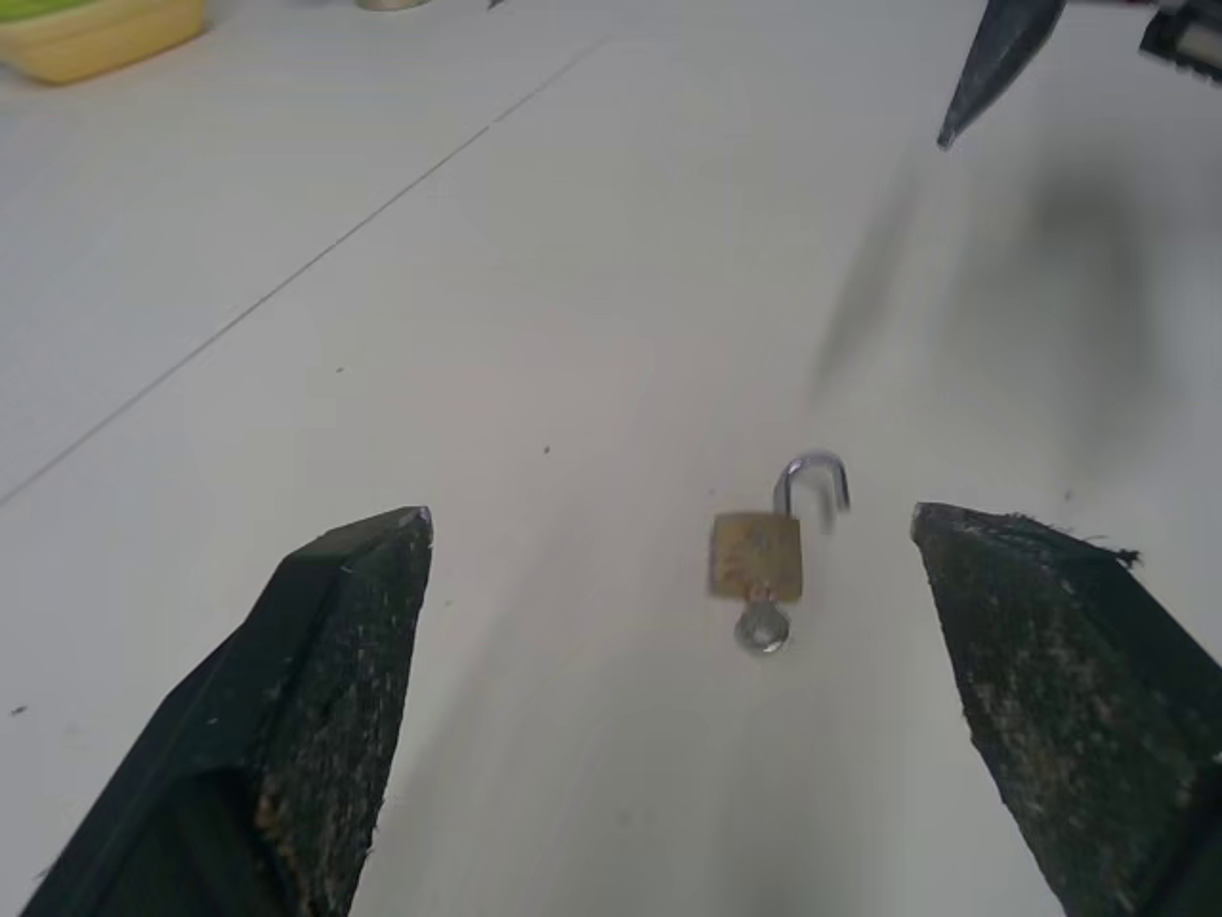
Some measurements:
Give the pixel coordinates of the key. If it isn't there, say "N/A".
[764, 629]

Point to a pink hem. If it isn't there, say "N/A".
N/A

